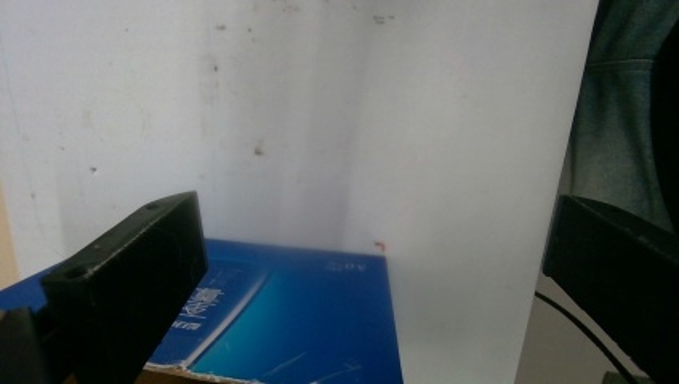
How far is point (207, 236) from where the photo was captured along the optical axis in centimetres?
32.4

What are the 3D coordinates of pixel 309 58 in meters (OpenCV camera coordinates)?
(-0.024, -0.108, 0.279)

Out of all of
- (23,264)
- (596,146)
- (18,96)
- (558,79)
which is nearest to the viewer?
(558,79)

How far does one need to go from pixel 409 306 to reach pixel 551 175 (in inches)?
6.69

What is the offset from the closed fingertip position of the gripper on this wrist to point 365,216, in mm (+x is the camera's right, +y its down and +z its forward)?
(13, 14, 195)

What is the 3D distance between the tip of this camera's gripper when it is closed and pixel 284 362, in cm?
11.1

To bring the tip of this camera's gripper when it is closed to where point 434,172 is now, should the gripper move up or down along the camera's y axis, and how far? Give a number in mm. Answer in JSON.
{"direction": "up", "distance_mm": 25}

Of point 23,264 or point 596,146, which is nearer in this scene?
point 23,264

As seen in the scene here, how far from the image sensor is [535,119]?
0.915 ft

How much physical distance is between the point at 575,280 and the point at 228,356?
0.165 meters

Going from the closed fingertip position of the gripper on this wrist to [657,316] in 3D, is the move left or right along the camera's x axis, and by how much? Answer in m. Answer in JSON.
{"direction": "right", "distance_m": 0.050}

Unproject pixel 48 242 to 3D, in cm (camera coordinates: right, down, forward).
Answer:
(-28.6, 4.9, 33.9)

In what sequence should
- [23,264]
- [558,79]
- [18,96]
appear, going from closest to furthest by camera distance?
1. [558,79]
2. [18,96]
3. [23,264]

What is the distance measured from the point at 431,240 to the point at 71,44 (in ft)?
1.149

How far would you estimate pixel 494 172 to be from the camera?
0.292 m

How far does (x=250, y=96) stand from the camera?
29.0 cm

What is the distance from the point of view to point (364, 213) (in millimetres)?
308

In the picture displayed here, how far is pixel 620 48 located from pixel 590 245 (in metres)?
0.407

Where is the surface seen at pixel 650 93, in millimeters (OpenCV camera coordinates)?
(314, -100, 348)

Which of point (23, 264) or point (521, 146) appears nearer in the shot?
point (521, 146)

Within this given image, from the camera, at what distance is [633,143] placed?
14.19 inches

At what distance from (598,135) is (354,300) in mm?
338

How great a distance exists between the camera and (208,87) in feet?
0.952

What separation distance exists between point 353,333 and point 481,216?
16.2 centimetres

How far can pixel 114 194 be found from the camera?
1.051 feet

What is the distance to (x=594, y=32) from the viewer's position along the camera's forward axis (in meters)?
0.378

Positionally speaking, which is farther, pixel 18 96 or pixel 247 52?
pixel 18 96
